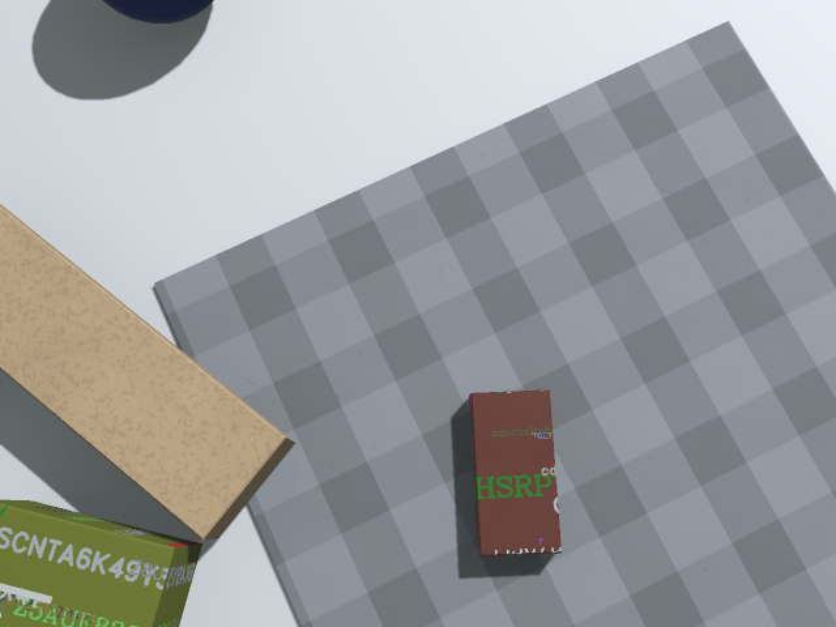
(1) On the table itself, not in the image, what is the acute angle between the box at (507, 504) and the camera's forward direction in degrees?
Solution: Approx. 1°.
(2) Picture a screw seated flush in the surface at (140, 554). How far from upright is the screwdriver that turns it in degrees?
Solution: Approx. 0°.
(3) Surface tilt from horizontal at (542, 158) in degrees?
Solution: Approx. 0°.
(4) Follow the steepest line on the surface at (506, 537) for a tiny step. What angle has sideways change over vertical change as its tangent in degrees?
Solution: Approx. 90°.
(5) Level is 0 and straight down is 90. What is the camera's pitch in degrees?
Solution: Approx. 77°.
